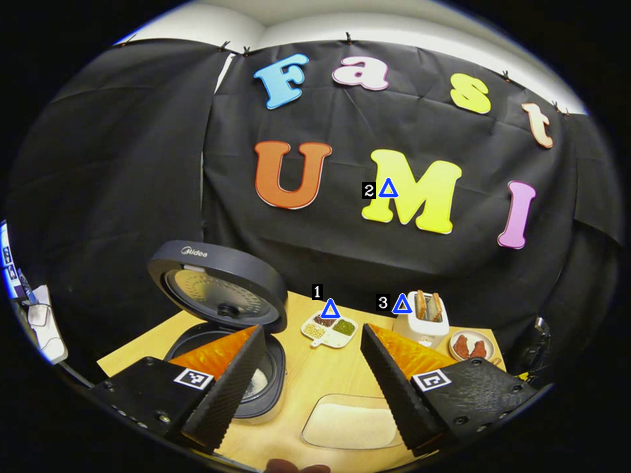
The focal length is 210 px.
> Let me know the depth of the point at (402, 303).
approx. 765 millimetres
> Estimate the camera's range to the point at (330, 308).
approx. 701 millimetres
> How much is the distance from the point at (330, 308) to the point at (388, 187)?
approx. 528 millimetres
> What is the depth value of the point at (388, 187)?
approx. 694 millimetres
